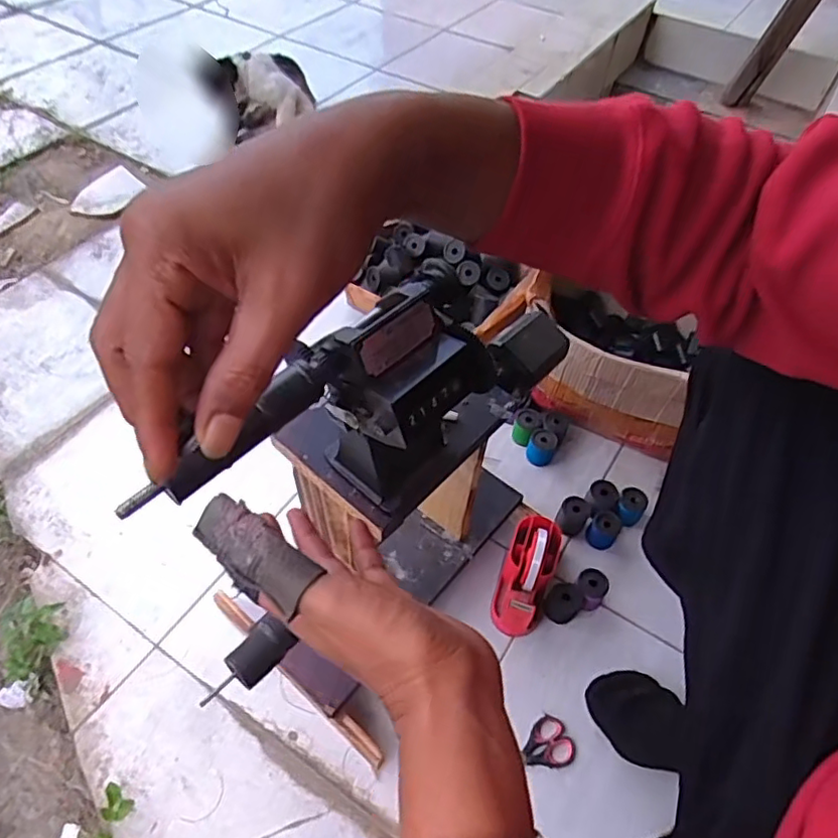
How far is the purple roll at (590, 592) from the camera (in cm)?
86.5
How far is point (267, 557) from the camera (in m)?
0.301
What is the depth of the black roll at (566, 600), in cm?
85.0
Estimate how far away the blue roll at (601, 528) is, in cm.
92.0
